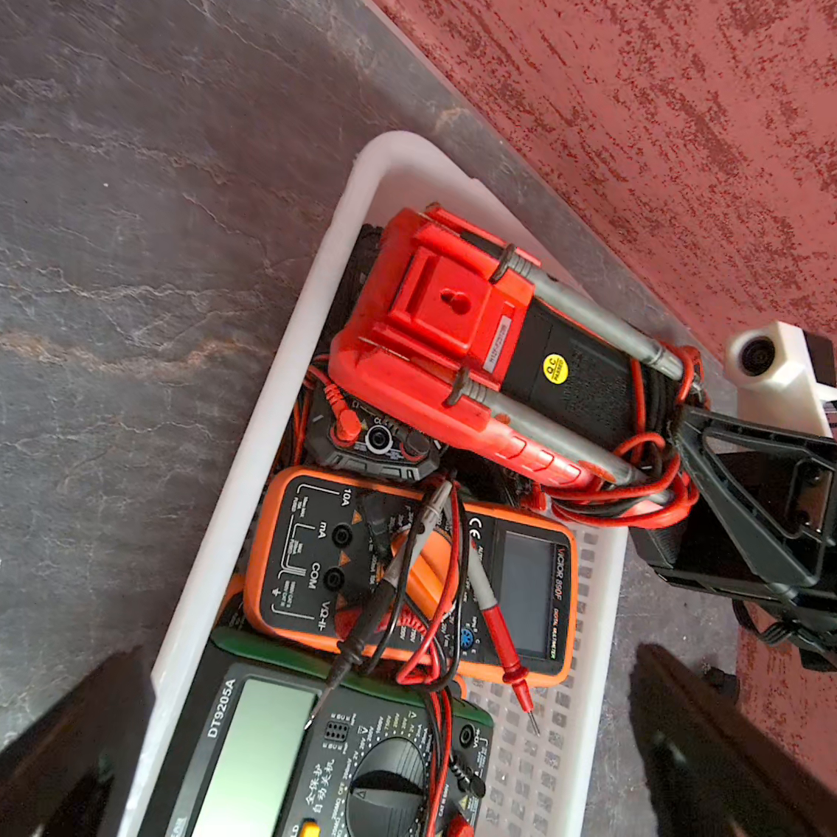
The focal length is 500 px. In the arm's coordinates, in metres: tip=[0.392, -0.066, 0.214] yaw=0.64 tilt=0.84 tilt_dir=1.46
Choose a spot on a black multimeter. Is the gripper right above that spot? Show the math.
Black multimeter: at (251, 776)
Where the gripper would land: (216, 574)
Gap right in the picture ~ 0.027 m
Gap up in the picture ~ -0.083 m
Picture right, in the arm's axes = (cos(yaw), sin(yaw)) = (cos(0.64), sin(0.64)) = (0.802, 0.597)
Picture up, in the arm's axes = (-sin(yaw), cos(yaw)) = (-0.597, 0.802)
Move = gap right * picture right + gap up * picture up = 0.027 * (0.802, 0.597) + (-0.083) * (-0.597, 0.802) = (0.071, -0.050) m
Goal = tip + move = (0.392, -0.066) + (0.071, -0.050) = (0.463, -0.116) m
Length of the move = sqrt(0.071**2 + (-0.050)**2) = 0.087 m
Lined up (within 0.02 m)? 0.087 >= 0.02, so no
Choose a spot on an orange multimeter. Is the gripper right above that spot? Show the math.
Orange multimeter: at (335, 521)
Where the gripper would land: (216, 574)
Gap right in the picture ~ 0.068 m
Gap up in the picture ~ 0.008 m
Picture right, in the arm's axes = (cos(yaw), sin(yaw)) = (cos(0.64), sin(0.64)) = (0.802, 0.597)
Picture up, in the arm's axes = (-sin(yaw), cos(yaw)) = (-0.597, 0.802)
Move = gap right * picture right + gap up * picture up = 0.068 * (0.802, 0.597) + 0.008 * (-0.597, 0.802) = (0.050, 0.047) m
Goal = tip + move = (0.392, -0.066) + (0.050, 0.047) = (0.442, -0.019) m
Length of the move = sqrt(0.050**2 + 0.047**2) = 0.069 m
Lined up (within 0.02 m)? 0.069 >= 0.02, so no
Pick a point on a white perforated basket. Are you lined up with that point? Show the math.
White perforated basket: at (403, 175)
Where the gripper would land: (216, 574)
Gap right in the picture ~ 0.087 m
Gap up in the picture ~ 0.165 m
Picture right, in the arm's axes = (cos(yaw), sin(yaw)) = (cos(0.64), sin(0.64)) = (0.802, 0.597)
Picture up, in the arm's axes = (-sin(yaw), cos(yaw)) = (-0.597, 0.802)
Move = gap right * picture right + gap up * picture up = 0.087 * (0.802, 0.597) + 0.165 * (-0.597, 0.802) = (-0.029, 0.184) m
Goal = tip + move = (0.392, -0.066) + (-0.029, 0.184) = (0.363, 0.118) m
Length of the move = sqrt((-0.029)**2 + 0.184**2) = 0.186 m
Lined up (within 0.02 m)? 0.186 >= 0.02, so no
